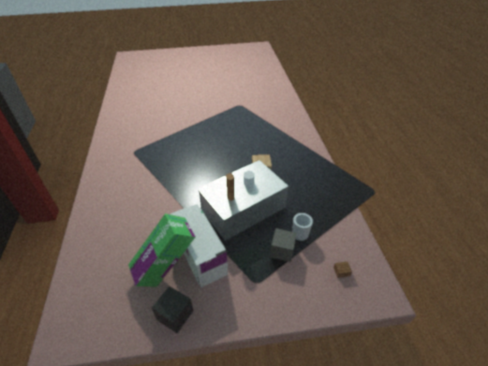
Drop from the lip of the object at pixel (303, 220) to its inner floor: 1.4 inches
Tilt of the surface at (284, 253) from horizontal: 89 degrees
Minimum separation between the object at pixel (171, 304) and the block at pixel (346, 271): 9.0 inches
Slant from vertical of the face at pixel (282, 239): 90 degrees
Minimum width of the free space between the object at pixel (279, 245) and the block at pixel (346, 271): 2.7 inches
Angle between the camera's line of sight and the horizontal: 44 degrees
